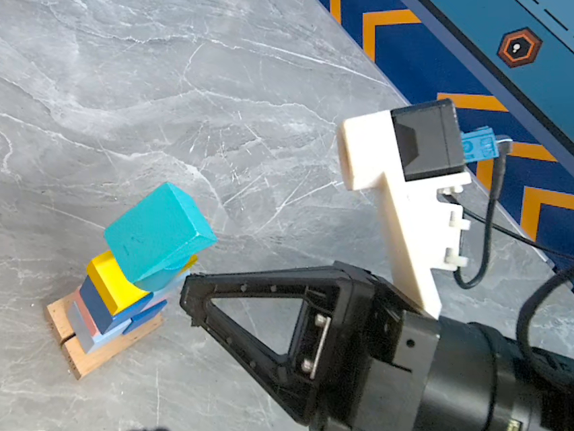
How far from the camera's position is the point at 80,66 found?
0.42m

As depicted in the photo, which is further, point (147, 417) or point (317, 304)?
point (147, 417)

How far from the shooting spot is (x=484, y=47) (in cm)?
71.5

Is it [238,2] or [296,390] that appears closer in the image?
[296,390]

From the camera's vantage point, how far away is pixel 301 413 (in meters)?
0.22

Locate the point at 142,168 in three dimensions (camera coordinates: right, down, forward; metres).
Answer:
(-0.136, -0.042, 0.407)

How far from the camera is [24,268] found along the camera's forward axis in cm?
30.3

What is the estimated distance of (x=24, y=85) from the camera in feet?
1.23

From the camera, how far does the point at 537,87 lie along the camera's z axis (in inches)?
27.56

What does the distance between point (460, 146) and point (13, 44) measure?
15.61 inches

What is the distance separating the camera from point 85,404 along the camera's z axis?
290 millimetres

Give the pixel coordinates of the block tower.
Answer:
(126, 283)

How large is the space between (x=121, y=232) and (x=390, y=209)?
123 mm

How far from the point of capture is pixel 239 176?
0.47 meters

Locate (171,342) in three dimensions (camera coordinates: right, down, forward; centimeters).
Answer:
(-9.2, 9.3, 34.7)

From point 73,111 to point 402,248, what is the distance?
319 millimetres

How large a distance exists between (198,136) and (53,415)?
0.932 ft

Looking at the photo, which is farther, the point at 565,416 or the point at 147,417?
the point at 147,417
